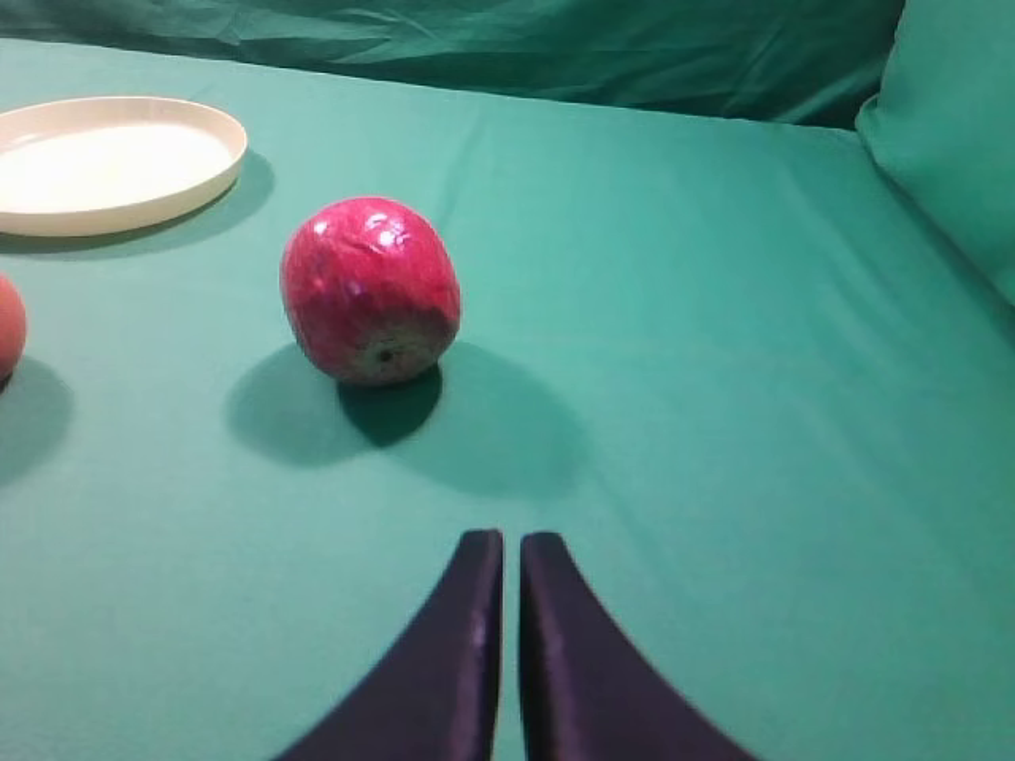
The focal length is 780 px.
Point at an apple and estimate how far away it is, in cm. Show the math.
Location: (373, 289)
Opposite edges: (340, 202), (400, 381)
Size in pixels = sqrt((400 - 340)**2 + (381 - 202)**2) = 189 px
Real size ~ 7.9 cm
Depth = focal length * real size / size in pixels = 780 * 7.9 / 189 = 32.6 cm
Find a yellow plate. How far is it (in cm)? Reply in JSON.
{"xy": [116, 159], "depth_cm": 53.7}
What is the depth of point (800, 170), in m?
0.590
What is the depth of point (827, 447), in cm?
34.6
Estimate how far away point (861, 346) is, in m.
0.409
